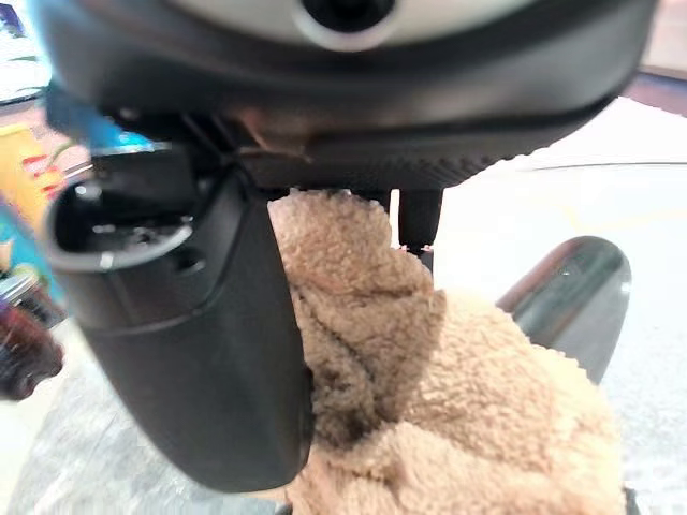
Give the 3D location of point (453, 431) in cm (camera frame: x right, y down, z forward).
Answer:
(2.5, 3.6, 7.2)

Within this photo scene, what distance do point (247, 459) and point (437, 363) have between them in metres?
0.045

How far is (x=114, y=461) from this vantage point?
0.192 metres

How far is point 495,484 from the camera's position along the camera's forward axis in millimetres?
69

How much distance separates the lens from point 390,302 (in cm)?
8.2

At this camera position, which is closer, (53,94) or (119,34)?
(119,34)

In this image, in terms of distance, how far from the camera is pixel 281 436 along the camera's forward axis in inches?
2.56

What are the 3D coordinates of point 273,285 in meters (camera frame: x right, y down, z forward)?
(-0.013, 0.003, 0.062)

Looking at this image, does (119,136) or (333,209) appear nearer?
(119,136)

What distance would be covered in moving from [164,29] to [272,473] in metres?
0.076

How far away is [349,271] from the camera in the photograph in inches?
3.16

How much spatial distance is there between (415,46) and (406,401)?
0.221 feet

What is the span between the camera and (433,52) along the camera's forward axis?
0.039m

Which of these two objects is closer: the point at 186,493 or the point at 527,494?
the point at 527,494

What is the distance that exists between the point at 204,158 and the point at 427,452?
0.240 ft

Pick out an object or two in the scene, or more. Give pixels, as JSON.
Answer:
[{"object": "cloth", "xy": [428, 385]}]

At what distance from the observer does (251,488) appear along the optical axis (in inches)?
2.75

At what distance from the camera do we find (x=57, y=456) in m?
0.209
